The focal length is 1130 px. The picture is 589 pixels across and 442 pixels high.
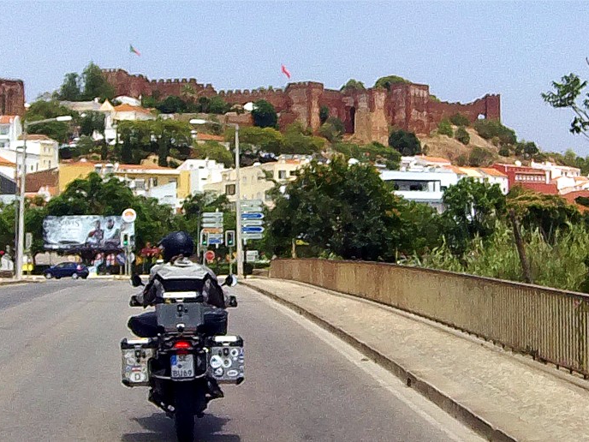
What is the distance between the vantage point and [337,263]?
103 feet

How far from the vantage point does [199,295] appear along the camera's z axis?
9.27m

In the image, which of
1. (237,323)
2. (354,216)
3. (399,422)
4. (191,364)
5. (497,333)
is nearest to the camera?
(191,364)

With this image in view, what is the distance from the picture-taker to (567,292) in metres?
12.6

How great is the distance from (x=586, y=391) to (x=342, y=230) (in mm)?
38494

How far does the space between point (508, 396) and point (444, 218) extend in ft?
212

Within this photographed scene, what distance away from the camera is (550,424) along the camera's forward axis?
9.67m

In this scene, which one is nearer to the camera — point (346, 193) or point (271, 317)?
point (271, 317)

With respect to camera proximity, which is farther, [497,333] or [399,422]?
[497,333]

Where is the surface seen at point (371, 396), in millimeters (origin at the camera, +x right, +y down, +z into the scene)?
(818, 1852, 12028)

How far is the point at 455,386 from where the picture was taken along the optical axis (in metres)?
12.0

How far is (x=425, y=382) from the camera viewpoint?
12.2 metres

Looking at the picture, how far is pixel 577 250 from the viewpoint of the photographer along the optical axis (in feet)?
63.9

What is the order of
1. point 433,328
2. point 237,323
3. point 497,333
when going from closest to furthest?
1. point 497,333
2. point 433,328
3. point 237,323

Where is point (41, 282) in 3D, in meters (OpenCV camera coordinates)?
(-12.48, 3.02, 55.41)

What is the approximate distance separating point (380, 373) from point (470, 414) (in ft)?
12.3

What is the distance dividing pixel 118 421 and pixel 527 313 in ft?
18.8

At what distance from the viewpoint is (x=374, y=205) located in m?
50.3

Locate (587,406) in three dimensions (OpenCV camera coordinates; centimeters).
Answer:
(271, 171, 1060)

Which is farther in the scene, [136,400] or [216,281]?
[136,400]

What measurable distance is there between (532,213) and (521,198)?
6.22 feet

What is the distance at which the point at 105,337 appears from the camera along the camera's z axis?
18298mm

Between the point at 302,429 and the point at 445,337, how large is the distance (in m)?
7.22
